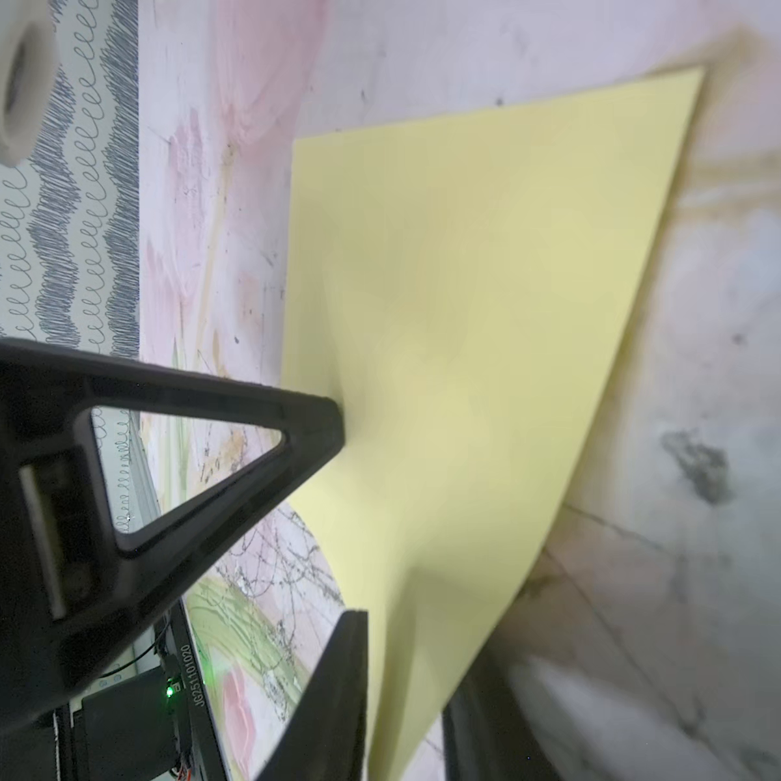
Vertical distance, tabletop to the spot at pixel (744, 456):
0.000 meters.
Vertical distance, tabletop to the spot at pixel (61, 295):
0.057 meters.
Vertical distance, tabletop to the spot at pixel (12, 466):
0.074 meters.
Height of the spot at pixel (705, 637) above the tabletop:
0.000 meters.
